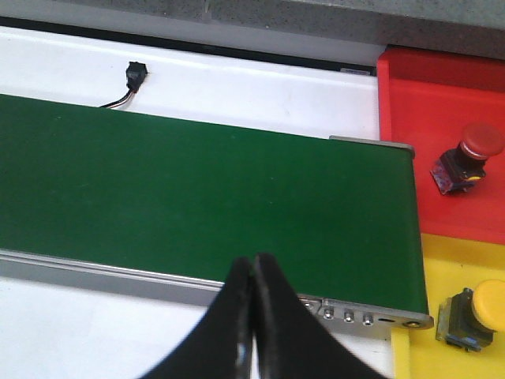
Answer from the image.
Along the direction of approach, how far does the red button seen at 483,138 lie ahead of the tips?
Still 238 mm.
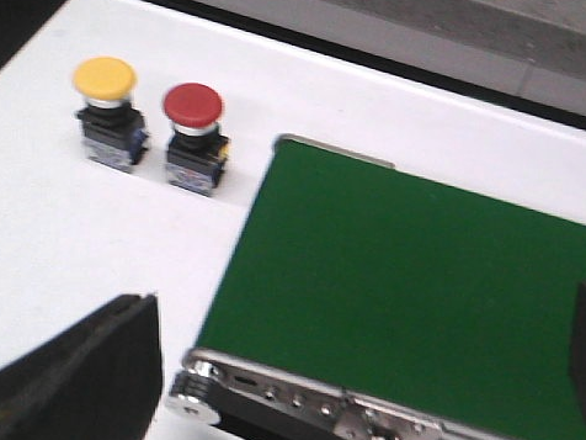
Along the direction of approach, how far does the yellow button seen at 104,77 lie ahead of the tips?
Still 301 mm.
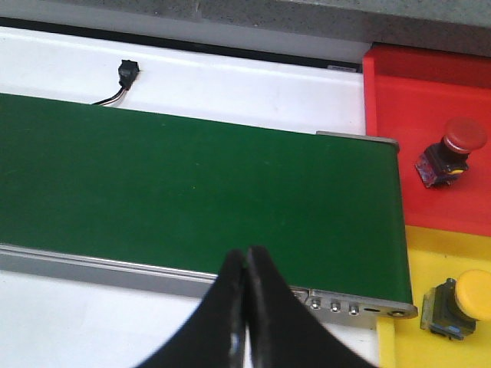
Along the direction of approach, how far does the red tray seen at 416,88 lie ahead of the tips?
Still 389 mm.
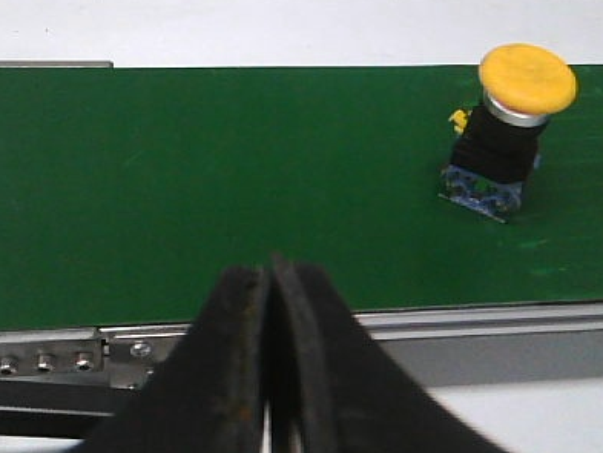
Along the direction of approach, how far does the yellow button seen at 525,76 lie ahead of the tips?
Still 202 mm.
